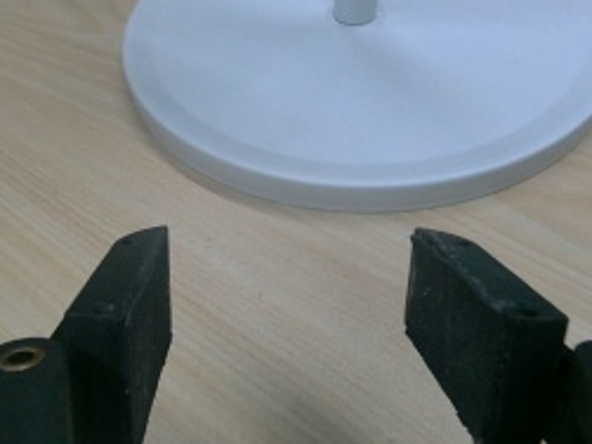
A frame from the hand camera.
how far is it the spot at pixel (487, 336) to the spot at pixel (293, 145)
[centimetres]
12.0 cm
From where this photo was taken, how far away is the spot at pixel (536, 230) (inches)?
6.7 in
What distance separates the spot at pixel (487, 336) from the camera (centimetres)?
7.6 cm
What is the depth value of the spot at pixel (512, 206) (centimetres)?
17.7 cm
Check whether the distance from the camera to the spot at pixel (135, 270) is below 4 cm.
No
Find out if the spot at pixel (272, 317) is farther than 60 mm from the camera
Yes
